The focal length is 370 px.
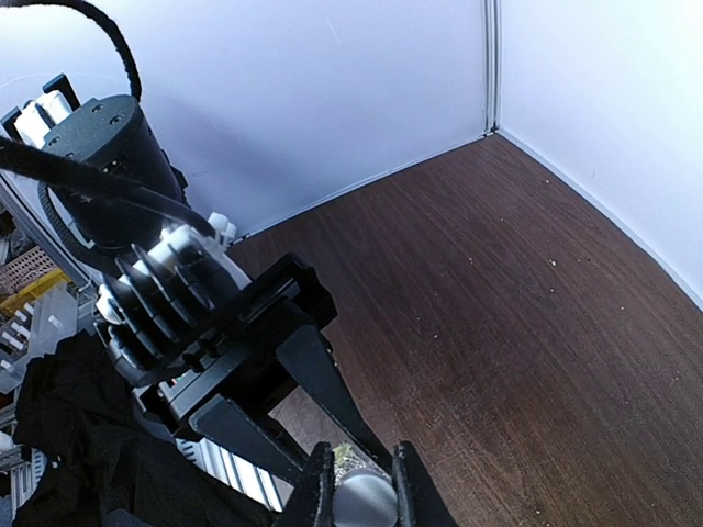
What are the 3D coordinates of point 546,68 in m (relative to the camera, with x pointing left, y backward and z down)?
(-0.377, -0.606, -0.382)

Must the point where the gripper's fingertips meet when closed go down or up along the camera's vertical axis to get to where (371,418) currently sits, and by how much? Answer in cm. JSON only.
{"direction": "down", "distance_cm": 15.2}

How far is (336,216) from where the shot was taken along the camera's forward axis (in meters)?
0.715

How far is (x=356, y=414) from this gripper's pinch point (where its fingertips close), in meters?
0.046

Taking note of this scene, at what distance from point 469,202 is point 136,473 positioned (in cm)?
70.7

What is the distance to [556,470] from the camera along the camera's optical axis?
364 millimetres

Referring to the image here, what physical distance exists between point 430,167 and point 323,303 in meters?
0.645

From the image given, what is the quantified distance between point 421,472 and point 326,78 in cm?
67.8

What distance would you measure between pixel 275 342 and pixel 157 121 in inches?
22.34

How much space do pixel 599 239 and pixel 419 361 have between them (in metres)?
0.394

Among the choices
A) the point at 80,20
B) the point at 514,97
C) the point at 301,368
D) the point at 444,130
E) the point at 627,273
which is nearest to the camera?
the point at 301,368

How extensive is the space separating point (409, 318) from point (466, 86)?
55.8 cm

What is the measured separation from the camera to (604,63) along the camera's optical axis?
471 millimetres

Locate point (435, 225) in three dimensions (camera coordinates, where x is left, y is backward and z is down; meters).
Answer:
(-0.140, -0.653, -0.063)

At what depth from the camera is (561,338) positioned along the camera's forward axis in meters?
0.473

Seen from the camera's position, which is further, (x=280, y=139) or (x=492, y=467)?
(x=280, y=139)

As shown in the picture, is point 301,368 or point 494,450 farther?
point 494,450

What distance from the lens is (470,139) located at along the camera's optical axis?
82.3 centimetres

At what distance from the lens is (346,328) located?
0.554 m

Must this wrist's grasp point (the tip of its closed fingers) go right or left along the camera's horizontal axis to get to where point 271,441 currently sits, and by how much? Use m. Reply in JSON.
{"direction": "left", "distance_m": 0.034}

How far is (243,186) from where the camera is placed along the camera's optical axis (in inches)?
27.60

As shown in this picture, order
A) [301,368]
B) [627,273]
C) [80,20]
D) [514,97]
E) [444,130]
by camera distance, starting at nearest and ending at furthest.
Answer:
[301,368]
[80,20]
[627,273]
[514,97]
[444,130]

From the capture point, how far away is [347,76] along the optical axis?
64.1cm

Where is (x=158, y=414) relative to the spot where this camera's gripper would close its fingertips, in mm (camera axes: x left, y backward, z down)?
(88, -46, 13)

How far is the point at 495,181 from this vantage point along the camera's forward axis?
702 mm

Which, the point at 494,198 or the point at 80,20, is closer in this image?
the point at 80,20

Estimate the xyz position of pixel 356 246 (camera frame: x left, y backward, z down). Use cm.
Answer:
(0.1, -65.6, -2.6)
